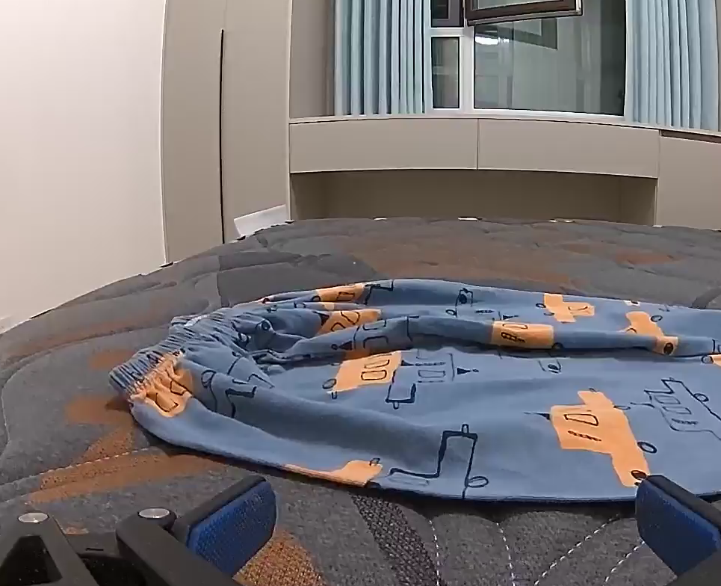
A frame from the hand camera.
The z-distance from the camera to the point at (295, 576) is 177 mm.
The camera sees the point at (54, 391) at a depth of 335 mm.
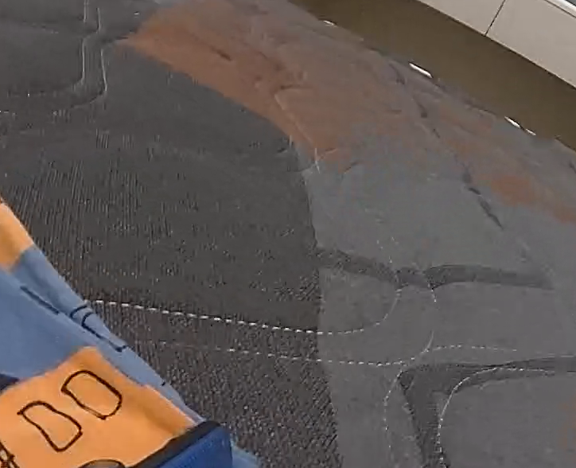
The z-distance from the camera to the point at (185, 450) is 110 mm.
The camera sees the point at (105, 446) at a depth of 123 mm.
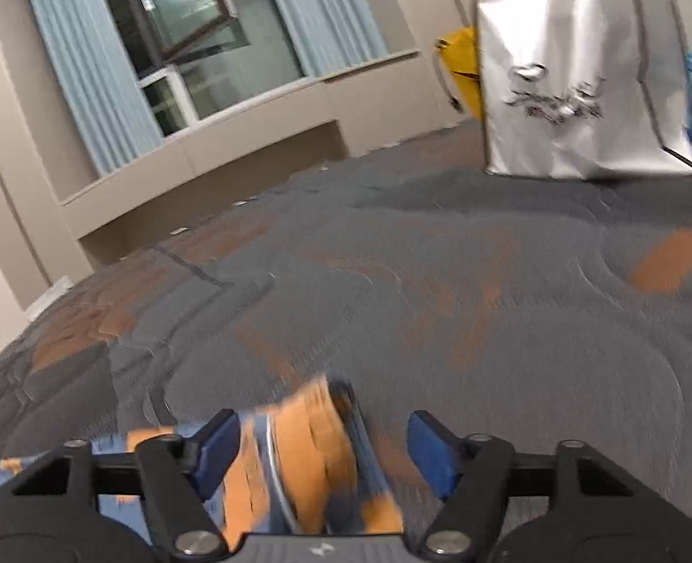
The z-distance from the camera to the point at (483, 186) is 584 mm.
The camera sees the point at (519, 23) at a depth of 448 mm.
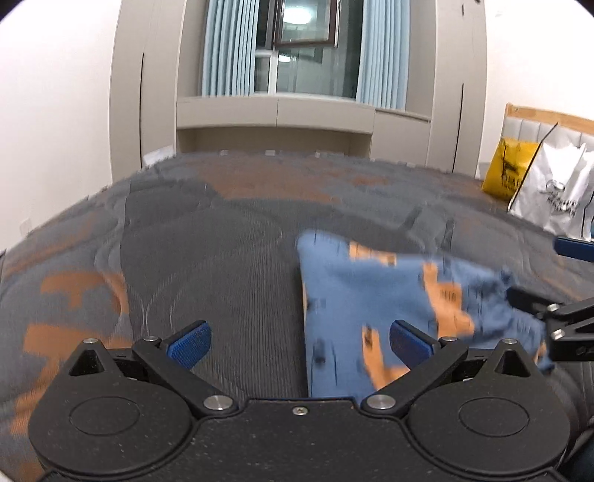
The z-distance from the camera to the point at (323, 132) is 1994 mm.
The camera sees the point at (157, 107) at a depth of 1468 mm.
